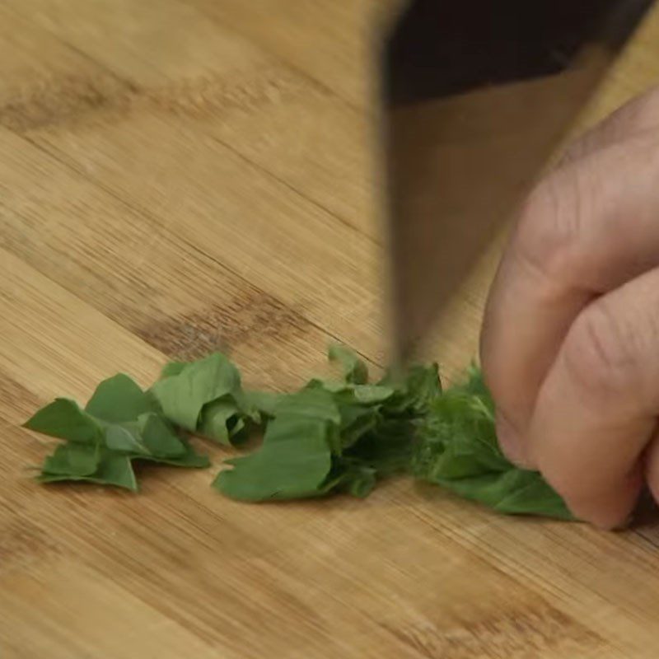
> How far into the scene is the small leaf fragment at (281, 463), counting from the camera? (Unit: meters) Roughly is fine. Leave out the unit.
0.51
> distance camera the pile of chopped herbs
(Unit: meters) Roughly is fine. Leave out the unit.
0.52
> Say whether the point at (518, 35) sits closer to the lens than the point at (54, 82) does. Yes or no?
Yes.
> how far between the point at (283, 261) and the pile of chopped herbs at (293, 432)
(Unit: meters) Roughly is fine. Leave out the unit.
0.06
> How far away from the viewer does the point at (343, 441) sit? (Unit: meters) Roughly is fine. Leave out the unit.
0.52
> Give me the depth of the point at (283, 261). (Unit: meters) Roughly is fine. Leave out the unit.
0.57
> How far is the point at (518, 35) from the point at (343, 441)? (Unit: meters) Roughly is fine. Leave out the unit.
0.09
